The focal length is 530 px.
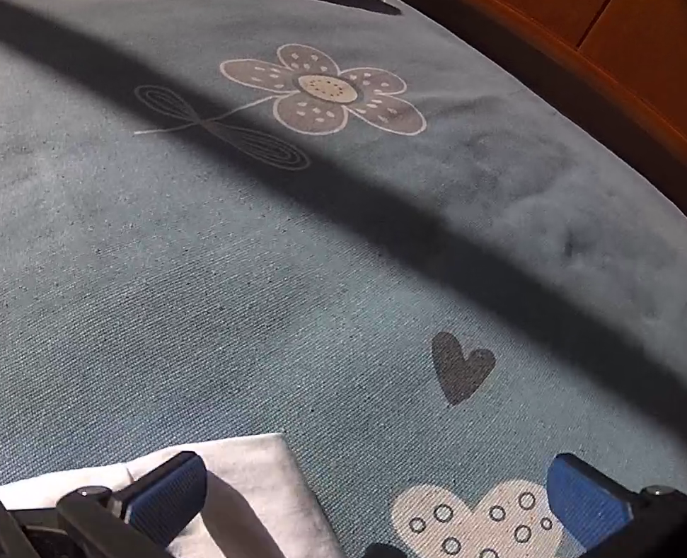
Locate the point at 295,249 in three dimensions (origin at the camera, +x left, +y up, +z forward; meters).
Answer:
(0.025, 0.015, 0.267)

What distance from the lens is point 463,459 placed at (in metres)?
0.216

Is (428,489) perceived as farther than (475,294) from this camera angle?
No

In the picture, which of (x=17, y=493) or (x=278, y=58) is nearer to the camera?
(x=17, y=493)

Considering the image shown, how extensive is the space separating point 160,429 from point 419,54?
466 millimetres

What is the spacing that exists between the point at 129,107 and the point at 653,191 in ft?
1.707

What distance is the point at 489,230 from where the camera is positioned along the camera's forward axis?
33.4cm

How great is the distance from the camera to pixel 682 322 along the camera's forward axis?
1.153 ft

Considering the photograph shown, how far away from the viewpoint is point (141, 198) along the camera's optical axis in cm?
25.4

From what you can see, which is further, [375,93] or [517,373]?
[375,93]

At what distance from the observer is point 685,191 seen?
0.507 meters

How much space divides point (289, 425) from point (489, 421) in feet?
0.318

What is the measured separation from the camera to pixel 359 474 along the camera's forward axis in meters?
0.197

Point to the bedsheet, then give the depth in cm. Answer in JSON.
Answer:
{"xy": [172, 251], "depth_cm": 23.9}

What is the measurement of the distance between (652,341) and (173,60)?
1.315 ft

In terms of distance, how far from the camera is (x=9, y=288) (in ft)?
0.639

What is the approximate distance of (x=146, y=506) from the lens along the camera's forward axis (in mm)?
101

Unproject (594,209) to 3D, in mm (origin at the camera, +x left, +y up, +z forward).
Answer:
(-213, 63, 410)
